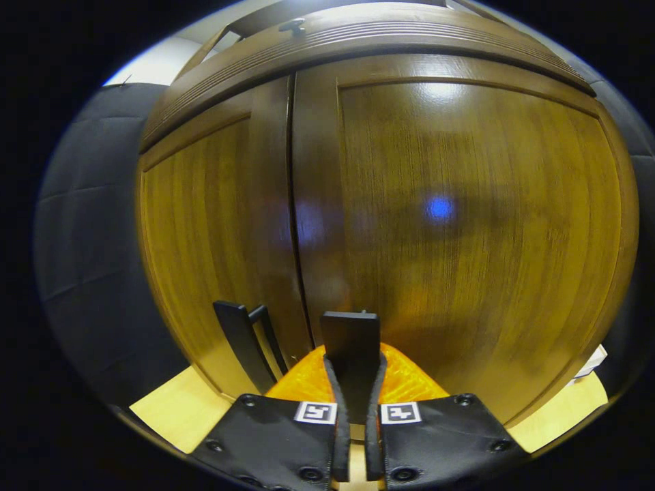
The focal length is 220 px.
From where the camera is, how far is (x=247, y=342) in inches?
5.00

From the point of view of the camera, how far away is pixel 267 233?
138mm

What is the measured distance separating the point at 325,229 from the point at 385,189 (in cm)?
4.3

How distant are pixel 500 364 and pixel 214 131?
1.043 ft

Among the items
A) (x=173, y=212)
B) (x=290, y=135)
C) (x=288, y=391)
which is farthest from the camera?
(x=173, y=212)

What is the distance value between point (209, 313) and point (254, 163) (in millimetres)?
172

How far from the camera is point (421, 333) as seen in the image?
0.125 metres

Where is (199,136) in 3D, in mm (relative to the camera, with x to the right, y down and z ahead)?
(-116, -107, 145)

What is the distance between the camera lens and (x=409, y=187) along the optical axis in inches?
4.16

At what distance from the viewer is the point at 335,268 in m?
0.129

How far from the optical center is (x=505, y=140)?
0.255 ft

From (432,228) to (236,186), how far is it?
0.132 meters

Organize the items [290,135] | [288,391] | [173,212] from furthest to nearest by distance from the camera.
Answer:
[173,212], [290,135], [288,391]

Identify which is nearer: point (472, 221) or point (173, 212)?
point (472, 221)

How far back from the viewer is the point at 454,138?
3.52 inches

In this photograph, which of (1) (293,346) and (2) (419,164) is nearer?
(2) (419,164)

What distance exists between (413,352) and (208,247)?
18.8 cm

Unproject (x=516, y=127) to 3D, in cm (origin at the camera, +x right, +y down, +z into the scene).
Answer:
(10.5, -8.1, 7.1)

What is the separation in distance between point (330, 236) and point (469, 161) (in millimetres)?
92

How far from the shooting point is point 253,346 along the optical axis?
0.412ft

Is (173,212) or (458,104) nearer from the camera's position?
(458,104)

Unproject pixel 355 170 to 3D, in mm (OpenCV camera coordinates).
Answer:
(14, -47, 112)

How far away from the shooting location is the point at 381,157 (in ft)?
0.348
